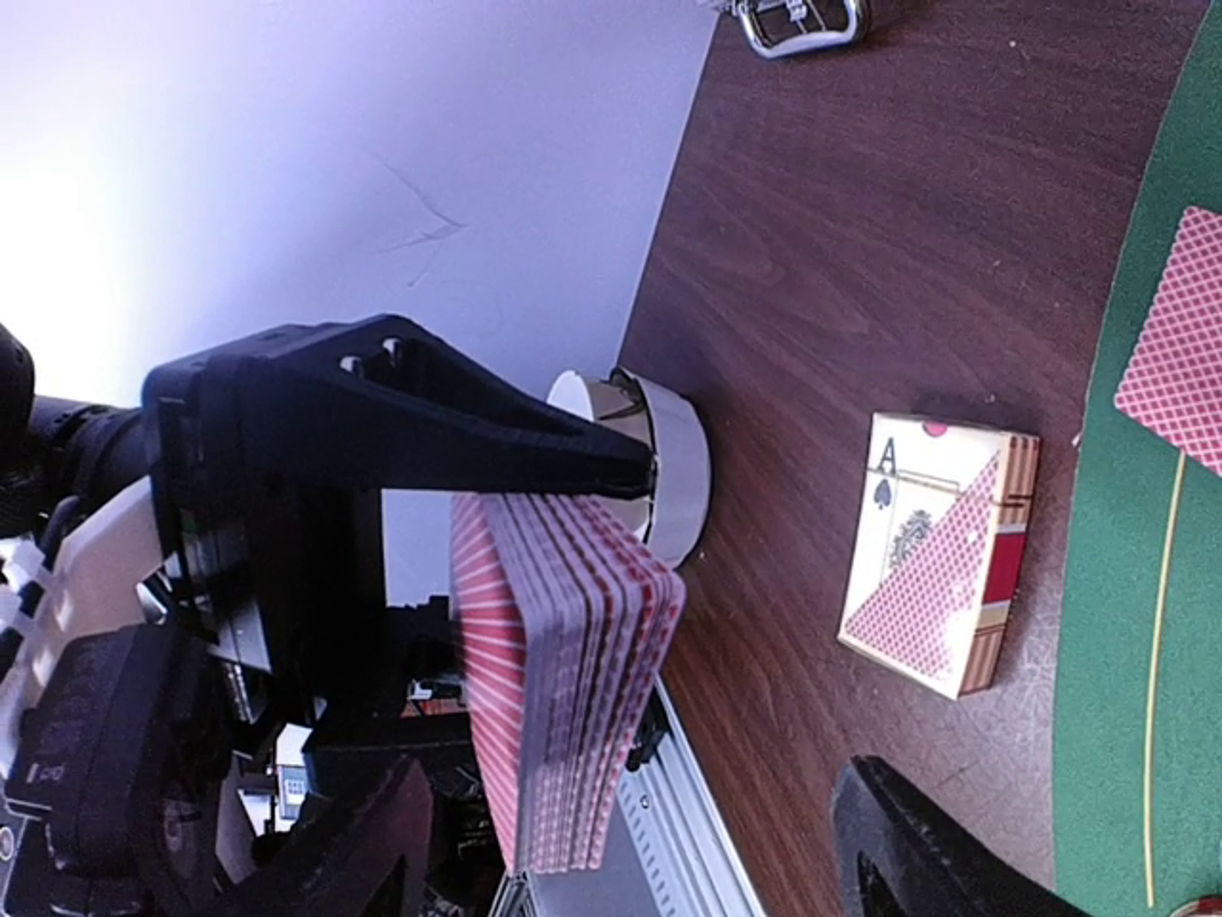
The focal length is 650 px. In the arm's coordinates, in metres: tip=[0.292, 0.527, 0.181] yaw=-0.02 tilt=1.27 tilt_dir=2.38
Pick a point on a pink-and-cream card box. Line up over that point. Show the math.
Pink-and-cream card box: pixel (948, 486)
Going straight down, the gripper lands at: (631, 800)
Offset right in the image ≈ -0.043 m (measured in the arm's xy plane; from this camera angle, the point appears right of the landing spot)
Offset up in the image ≈ 0.071 m
Image right, in the arm's axes = (cos(yaw), sin(yaw)) = (cos(-0.02), sin(-0.02)) = (1.000, -0.020)
Image up, in the arm's axes = (-sin(yaw), cos(yaw)) = (0.020, 1.000)
Move = offset right × image right + offset up × image up = -0.043 × (1.000, -0.020) + 0.071 × (0.020, 1.000) = (-0.042, 0.072) m
New position = tip + move = (0.292, 0.527) + (-0.042, 0.072) = (0.250, 0.599) m
Distance to move = √((-0.042)² + 0.072²) = 0.083 m
Lined up already (within 0.02 m)? 0.083 ≥ 0.02, so no
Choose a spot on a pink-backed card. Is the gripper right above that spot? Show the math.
Pink-backed card: pixel (1169, 392)
Going straight down, the gripper lands at: (631, 800)
Offset right in the image ≈ 0.039 m
Offset up in the image ≈ 0.077 m
Image right, in the arm's axes = (cos(yaw), sin(yaw)) = (cos(-0.02), sin(-0.02)) = (1.000, -0.020)
Image up, in the arm's axes = (-sin(yaw), cos(yaw)) = (0.020, 1.000)
Move = offset right × image right + offset up × image up = 0.039 × (1.000, -0.020) + 0.077 × (0.020, 1.000) = (0.041, 0.076) m
New position = tip + move = (0.292, 0.527) + (0.041, 0.076) = (0.333, 0.603) m
Distance to move = √(0.041² + 0.076²) = 0.086 m
Lined up (within 0.02 m)? 0.086 ≥ 0.02, so no
